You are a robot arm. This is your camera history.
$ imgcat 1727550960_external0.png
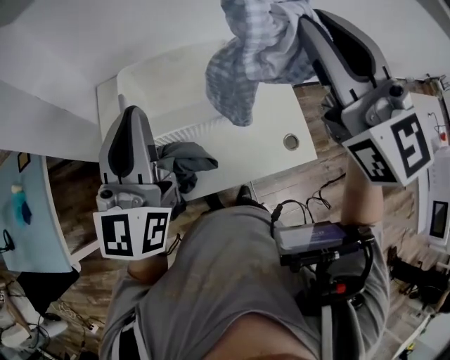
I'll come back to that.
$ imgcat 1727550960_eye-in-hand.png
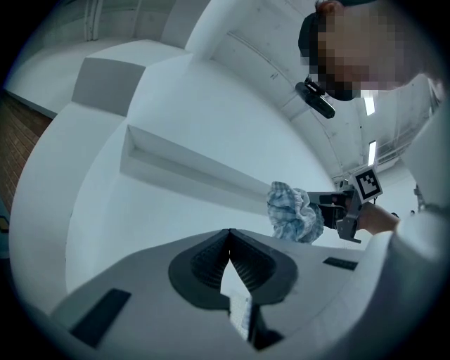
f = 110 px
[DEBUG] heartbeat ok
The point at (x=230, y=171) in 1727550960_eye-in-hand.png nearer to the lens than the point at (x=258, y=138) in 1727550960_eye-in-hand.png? Yes
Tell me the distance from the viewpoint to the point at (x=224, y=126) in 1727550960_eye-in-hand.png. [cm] 55.7 centimetres
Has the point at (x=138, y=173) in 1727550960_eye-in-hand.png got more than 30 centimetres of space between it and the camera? Yes
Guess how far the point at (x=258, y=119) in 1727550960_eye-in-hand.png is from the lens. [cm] 85.1 centimetres
